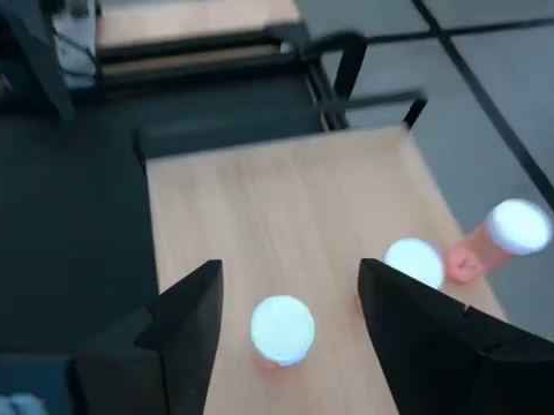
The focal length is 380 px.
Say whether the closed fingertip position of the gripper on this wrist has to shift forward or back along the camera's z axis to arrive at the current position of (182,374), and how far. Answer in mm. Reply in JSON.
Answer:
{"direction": "back", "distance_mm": 43}

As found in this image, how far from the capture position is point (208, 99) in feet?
1.605

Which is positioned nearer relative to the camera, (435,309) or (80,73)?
(435,309)

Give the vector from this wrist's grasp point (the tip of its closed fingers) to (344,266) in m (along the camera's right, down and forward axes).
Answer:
(0.037, 0.018, 0.124)

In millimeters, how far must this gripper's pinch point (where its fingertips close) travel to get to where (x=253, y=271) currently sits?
120

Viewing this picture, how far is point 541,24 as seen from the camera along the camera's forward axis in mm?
2087

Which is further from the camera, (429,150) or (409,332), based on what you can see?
(429,150)

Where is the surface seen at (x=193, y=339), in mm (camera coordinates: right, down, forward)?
(-17, 26, 72)

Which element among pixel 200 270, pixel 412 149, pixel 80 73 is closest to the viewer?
pixel 200 270

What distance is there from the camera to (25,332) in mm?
329

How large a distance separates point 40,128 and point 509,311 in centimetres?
140.3

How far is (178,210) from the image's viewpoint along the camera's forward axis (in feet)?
0.795

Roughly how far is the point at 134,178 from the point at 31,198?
11.3cm

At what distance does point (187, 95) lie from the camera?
0.489 m

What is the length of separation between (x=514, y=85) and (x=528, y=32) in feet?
1.468

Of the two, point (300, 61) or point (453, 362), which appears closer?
point (453, 362)

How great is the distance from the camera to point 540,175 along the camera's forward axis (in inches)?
61.47

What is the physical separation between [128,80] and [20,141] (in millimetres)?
152

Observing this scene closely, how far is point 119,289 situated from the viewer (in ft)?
1.172

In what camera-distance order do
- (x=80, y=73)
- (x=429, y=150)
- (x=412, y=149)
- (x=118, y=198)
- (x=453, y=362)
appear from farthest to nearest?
(x=429, y=150), (x=80, y=73), (x=118, y=198), (x=412, y=149), (x=453, y=362)

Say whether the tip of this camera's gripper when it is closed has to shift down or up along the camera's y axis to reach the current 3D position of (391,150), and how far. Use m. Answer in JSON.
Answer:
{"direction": "up", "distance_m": 0.061}

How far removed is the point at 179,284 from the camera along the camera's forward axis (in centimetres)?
8.5

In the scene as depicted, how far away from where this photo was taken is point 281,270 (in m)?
0.229

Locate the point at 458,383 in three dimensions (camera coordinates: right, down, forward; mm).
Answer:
(30, 29, 64)

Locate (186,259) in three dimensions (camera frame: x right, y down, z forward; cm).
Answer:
(-5.6, 3.2, 22.6)

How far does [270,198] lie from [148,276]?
0.607 feet

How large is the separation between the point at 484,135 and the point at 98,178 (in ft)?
5.480
